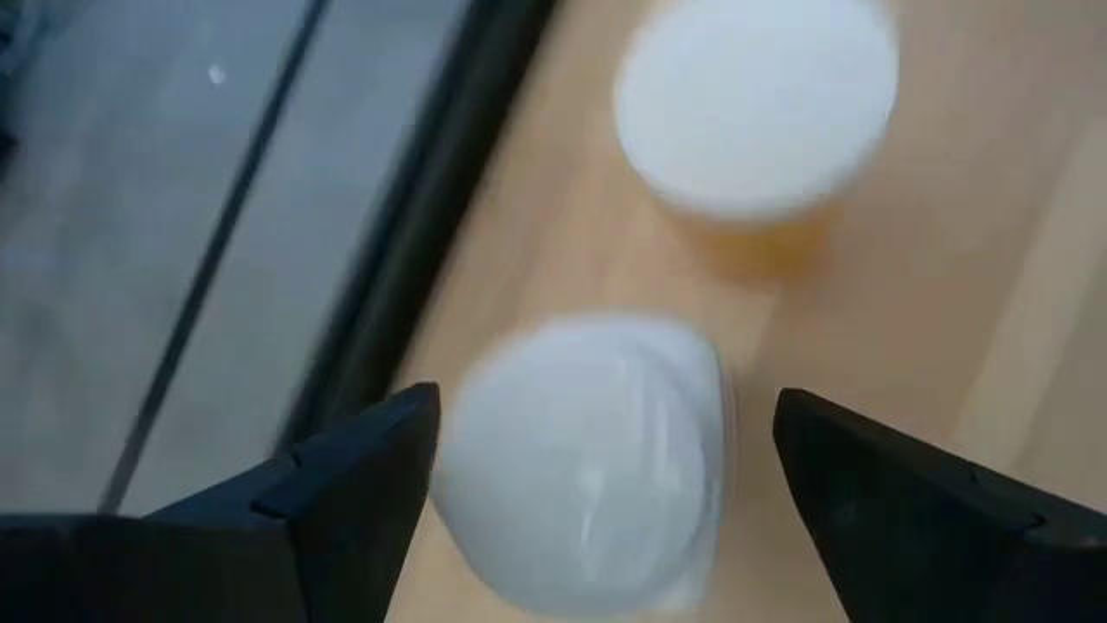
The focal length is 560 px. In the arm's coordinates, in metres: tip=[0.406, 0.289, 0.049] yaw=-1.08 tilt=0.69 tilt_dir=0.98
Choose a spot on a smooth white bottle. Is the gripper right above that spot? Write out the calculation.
Smooth white bottle: at (580, 466)
Where the gripper would land: (610, 413)
Error right in the image: about -0.002 m
Error up in the image: about -0.010 m
Image right, in the arm's axes = (cos(yaw), sin(yaw)) = (cos(-1.08), sin(-1.08)) = (0.471, -0.882)
Image up, in the arm's axes = (-sin(yaw), cos(yaw)) = (0.882, 0.471)
Move = error right * image right + error up * image up = -0.002 * (0.471, -0.882) + (-0.010) * (0.882, 0.471) = (-0.010, -0.003) m
Target = tip + move = (0.406, 0.289) + (-0.010, -0.003) = (0.396, 0.286) m
Length of the move = sqrt((-0.010)^2 + (-0.003)^2) = 0.010 m
Lined up (within 0.02 m)? 0.010 < 0.02, so yes
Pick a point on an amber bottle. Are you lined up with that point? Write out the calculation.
Amber bottle: at (758, 128)
Where the gripper would land: (610, 413)
Error right in the image: about 0.032 m
Error up in the image: about 0.045 m
Image right, in the arm's axes = (cos(yaw), sin(yaw)) = (cos(-1.08), sin(-1.08)) = (0.471, -0.882)
Image up, in the arm's axes = (-sin(yaw), cos(yaw)) = (0.882, 0.471)
Move = error right * image right + error up * image up = 0.032 * (0.471, -0.882) + 0.045 * (0.882, 0.471) = (0.055, -0.007) m
Target = tip + move = (0.406, 0.289) + (0.055, -0.007) = (0.461, 0.282) m
Length of the move = sqrt(0.055^2 + (-0.007)^2) = 0.055 m
Lined up (within 0.02 m)? 0.055 >= 0.02, so no
